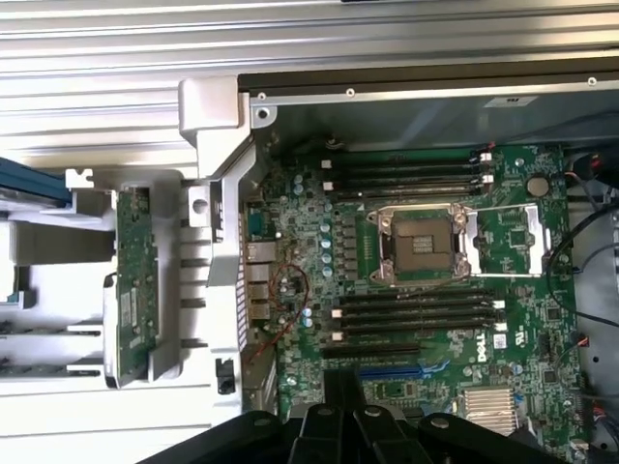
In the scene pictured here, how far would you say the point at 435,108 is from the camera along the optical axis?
0.250 meters

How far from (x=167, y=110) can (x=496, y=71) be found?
308 millimetres

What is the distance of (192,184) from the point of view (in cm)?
38.6

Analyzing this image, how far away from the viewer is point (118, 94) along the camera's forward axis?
0.390 metres

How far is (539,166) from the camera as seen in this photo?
0.365 metres

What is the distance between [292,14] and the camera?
1.283 ft

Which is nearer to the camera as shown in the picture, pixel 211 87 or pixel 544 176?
pixel 211 87

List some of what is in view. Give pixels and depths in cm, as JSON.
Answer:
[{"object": "open processor socket", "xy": [422, 246], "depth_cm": 36.1}, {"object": "green motherboard", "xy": [502, 232], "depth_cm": 36.3}, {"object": "thin green strip", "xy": [134, 318], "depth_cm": 31.9}]

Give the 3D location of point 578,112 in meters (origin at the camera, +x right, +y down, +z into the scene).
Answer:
(0.194, -0.089, 0.271)

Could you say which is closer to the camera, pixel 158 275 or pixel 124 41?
pixel 158 275

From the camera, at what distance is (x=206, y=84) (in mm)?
215

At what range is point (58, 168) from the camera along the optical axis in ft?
1.267

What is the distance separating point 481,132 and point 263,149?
0.194 metres

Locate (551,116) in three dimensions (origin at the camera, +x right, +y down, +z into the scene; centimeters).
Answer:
(18.4, -9.1, 28.6)

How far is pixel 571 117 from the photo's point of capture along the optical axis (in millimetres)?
286

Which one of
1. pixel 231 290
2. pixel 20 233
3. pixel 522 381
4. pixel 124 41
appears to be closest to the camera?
pixel 231 290

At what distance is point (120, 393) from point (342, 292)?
0.797 feet
